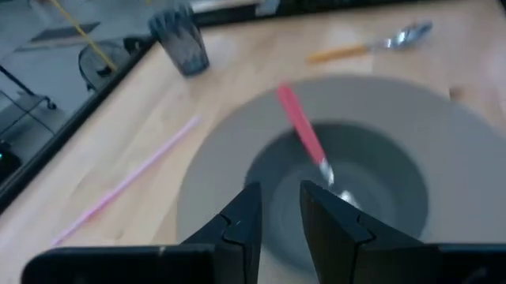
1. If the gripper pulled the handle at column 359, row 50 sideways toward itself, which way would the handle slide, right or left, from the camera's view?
Left.
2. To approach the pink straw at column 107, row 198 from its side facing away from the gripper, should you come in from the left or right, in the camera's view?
Left.
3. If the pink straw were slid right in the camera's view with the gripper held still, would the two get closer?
Yes.
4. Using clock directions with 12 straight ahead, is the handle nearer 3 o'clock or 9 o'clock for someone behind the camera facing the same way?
3 o'clock.
